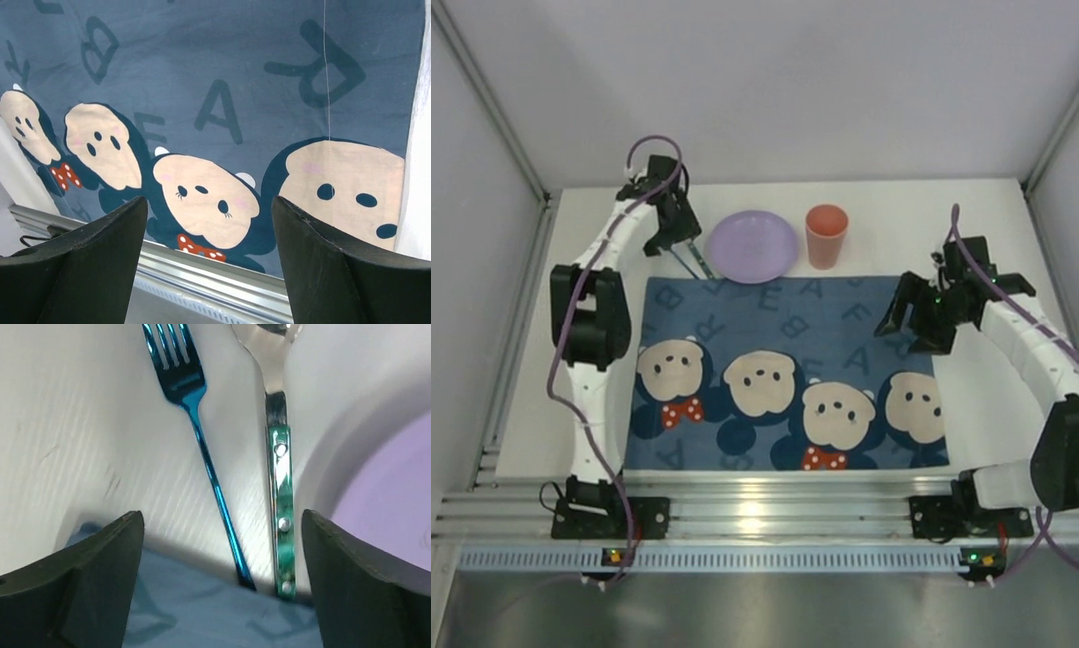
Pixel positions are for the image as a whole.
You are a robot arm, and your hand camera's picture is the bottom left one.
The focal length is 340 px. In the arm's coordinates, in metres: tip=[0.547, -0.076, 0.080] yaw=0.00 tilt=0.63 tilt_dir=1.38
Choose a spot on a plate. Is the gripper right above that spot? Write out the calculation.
Plate: pixel (426, 492)
Where the gripper would land: (210, 487)
Error right in the picture ≈ 0.135 m
Error up in the picture ≈ -0.009 m
Picture right, in the arm's axes = (cos(yaw), sin(yaw)) = (cos(0.00), sin(0.00)) = (1.000, 0.000)
Picture up, in the arm's axes = (-sin(yaw), cos(yaw)) = (0.000, 1.000)
Move = error right × picture right + error up × picture up = 0.135 × (1.000, 0.000) + (-0.009) × (0.000, 1.000) = (0.135, -0.009) m
Goal = tip + move = (0.547, -0.076) + (0.135, -0.009) = (0.682, -0.085) m
Length of the move = √(0.135² + (-0.009)²) = 0.135 m
Lined up (within 0.02 m)? 0.135 ≥ 0.02, so no
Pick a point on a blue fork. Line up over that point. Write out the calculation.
Blue fork: pixel (193, 413)
Where the gripper would land: (210, 487)
Error right in the picture ≈ -0.008 m
Error up in the picture ≈ 0.042 m
Picture right, in the arm's axes = (cos(yaw), sin(yaw)) = (cos(0.00), sin(0.00)) = (1.000, 0.000)
Picture up, in the arm's axes = (-sin(yaw), cos(yaw)) = (0.000, 1.000)
Move = error right × picture right + error up × picture up = -0.008 × (1.000, 0.000) + 0.042 × (0.000, 1.000) = (-0.008, 0.042) m
Goal = tip + move = (0.547, -0.076) + (-0.008, 0.042) = (0.539, -0.034) m
Length of the move = √((-0.008)² + 0.042²) = 0.043 m
Lined up to begin with (within 0.02 m)? 0.043 ≥ 0.02, so no
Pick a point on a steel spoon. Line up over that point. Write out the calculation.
Steel spoon: pixel (278, 439)
Where the gripper would land: (210, 487)
Error right in the picture ≈ 0.037 m
Error up in the picture ≈ 0.027 m
Picture right, in the arm's axes = (cos(yaw), sin(yaw)) = (cos(0.00), sin(0.00)) = (1.000, 0.000)
Picture up, in the arm's axes = (-sin(yaw), cos(yaw)) = (0.000, 1.000)
Move = error right × picture right + error up × picture up = 0.037 × (1.000, 0.000) + 0.027 × (0.000, 1.000) = (0.037, 0.027) m
Goal = tip + move = (0.547, -0.076) + (0.037, 0.027) = (0.584, -0.049) m
Length of the move = √(0.037² + 0.027²) = 0.046 m
Lined up to begin with (within 0.02 m)? 0.046 ≥ 0.02, so no
